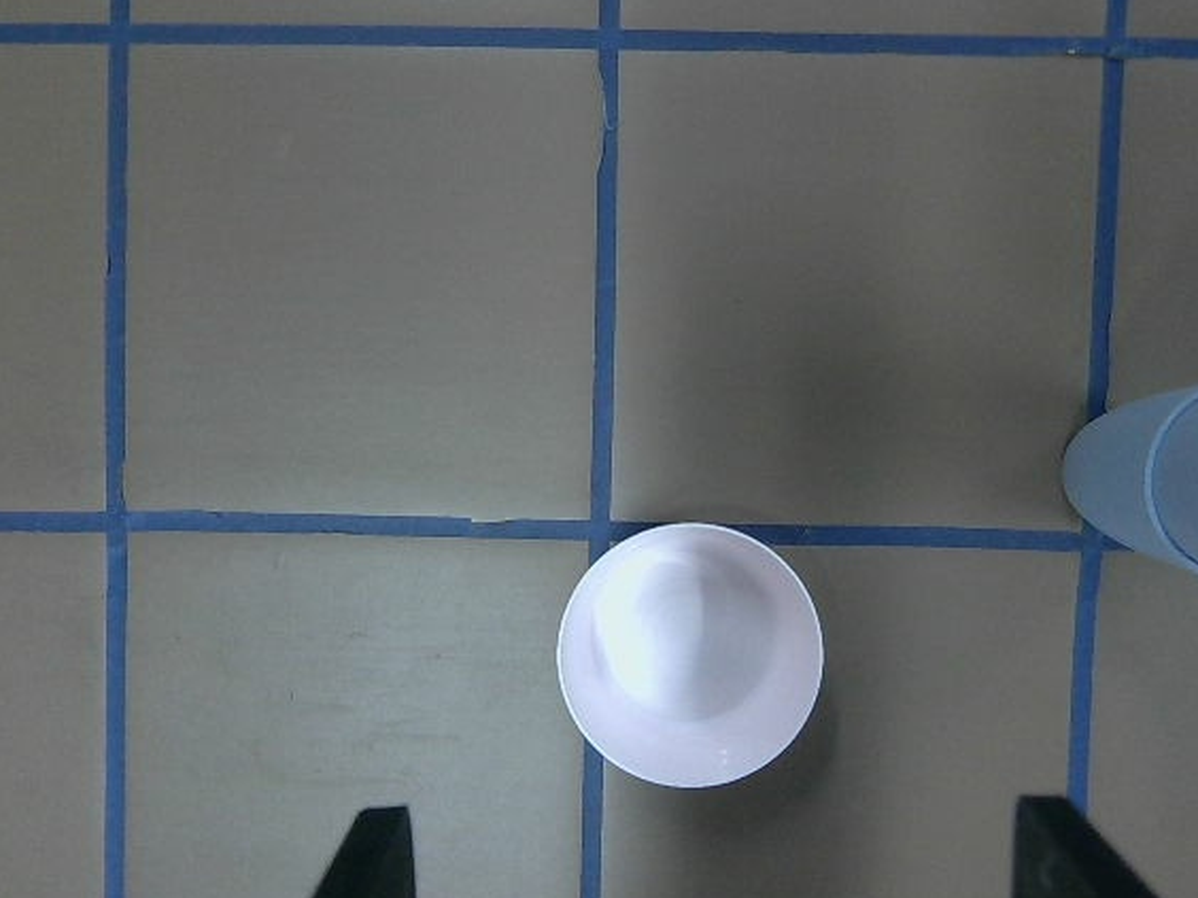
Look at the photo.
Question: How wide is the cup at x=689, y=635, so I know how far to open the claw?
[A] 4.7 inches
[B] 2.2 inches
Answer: A

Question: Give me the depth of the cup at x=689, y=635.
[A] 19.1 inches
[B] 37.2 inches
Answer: A

